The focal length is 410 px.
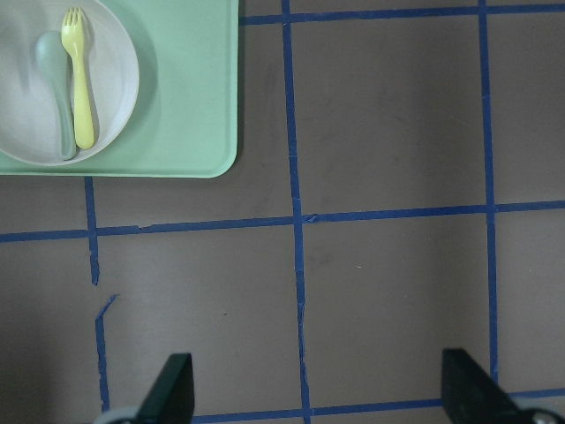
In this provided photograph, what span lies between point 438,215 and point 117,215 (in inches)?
15.22

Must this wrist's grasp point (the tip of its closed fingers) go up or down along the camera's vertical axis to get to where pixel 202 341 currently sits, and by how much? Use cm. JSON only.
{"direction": "down", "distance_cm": 9.8}

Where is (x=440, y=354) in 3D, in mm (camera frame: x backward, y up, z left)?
(-512, -177, -197)

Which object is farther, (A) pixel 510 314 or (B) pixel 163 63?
(A) pixel 510 314

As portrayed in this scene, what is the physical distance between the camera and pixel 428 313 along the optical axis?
0.51 m

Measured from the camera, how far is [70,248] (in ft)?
1.60

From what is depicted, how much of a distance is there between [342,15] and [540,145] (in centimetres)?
28.8

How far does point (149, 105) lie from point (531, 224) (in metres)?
0.48

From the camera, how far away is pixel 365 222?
1.635ft

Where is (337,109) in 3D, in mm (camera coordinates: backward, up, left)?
(-489, 124, -64)

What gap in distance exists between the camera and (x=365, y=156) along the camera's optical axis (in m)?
0.49

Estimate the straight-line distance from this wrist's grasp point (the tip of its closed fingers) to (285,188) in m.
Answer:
0.34

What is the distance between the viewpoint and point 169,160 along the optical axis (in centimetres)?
48.4

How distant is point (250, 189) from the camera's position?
19.33 inches

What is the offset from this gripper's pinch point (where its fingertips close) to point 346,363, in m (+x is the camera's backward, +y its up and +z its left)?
(-0.348, -0.128, -0.066)

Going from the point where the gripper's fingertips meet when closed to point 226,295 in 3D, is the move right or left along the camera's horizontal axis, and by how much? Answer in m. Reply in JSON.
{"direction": "left", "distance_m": 0.082}

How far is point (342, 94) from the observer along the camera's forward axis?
488 millimetres

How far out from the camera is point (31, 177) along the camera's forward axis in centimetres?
48.2

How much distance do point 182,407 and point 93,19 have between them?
1.578ft

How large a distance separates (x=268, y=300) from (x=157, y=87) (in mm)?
285

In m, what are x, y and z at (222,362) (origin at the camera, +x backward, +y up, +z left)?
(-0.503, -0.183, 0.076)

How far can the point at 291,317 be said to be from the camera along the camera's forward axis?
1.648ft

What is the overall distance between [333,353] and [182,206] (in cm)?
25.8
